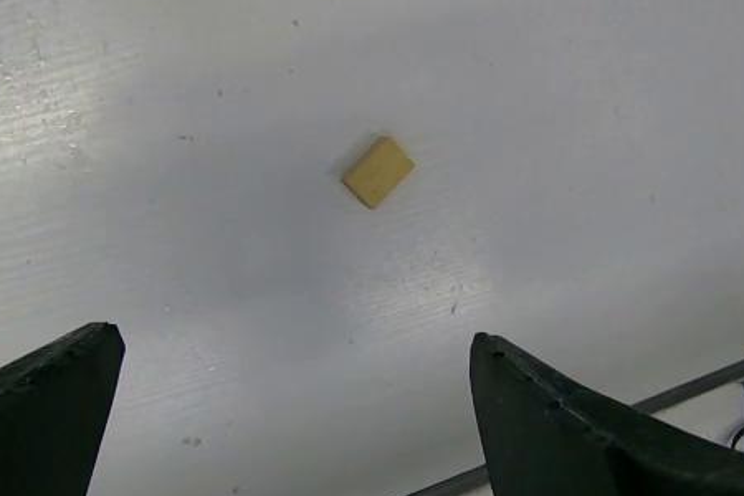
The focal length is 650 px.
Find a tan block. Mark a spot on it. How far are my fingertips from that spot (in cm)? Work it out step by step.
Where the fingertips would meet: at (290, 343), depth ≈ 14.9 cm
Tan block: at (381, 169), depth ≈ 33.5 cm
Forward = object depth - fingertip depth = 33.5 - 14.9 = 18.6 cm
Right of the fingertips ≈ 3.9 cm
Down from the fingertips ≈ -6.9 cm
Straight-line distance = √(forward² + right² + down²) = √(18.6² + 3.9² + (-6.9)²) = 20.2 cm
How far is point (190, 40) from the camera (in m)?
0.305
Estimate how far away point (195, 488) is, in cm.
35.7
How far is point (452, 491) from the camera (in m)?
0.405
